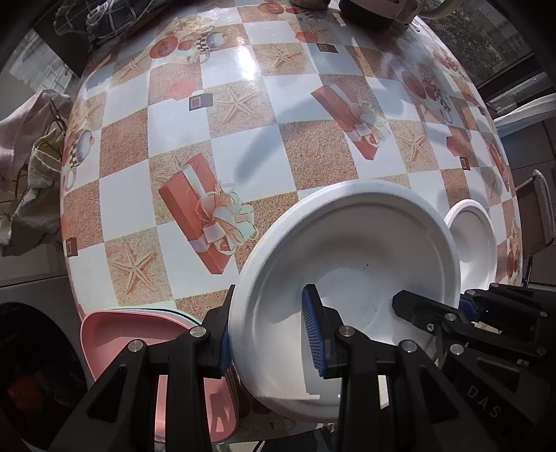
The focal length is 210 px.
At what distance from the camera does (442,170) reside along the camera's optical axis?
7.51 inches

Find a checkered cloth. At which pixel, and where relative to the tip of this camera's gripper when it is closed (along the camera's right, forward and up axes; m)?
(243,138), offset (-0.026, 0.042, 0.121)

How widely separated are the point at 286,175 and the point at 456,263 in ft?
0.467

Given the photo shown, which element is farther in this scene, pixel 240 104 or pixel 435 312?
pixel 240 104

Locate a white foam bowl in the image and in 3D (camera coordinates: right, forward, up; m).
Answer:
(361,250), at (0.054, 0.123, -0.008)

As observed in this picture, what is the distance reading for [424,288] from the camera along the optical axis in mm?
106

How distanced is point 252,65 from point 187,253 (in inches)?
8.00

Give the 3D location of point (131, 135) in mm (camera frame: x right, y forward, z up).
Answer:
(-143, 163, 103)

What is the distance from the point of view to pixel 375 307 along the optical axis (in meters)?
0.126

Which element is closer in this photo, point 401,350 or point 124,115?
point 401,350

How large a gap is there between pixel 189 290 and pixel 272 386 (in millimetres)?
110

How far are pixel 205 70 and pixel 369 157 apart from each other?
19.6 cm

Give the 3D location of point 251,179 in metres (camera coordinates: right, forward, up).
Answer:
(-0.018, 0.172, 0.047)

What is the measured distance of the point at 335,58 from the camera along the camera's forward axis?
18.4cm

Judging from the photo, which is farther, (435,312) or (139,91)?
(139,91)

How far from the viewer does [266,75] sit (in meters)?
0.175

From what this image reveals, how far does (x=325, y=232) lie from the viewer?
11.0cm

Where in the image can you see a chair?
(538,216)

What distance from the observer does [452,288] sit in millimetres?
88

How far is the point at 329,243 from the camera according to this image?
0.389 feet
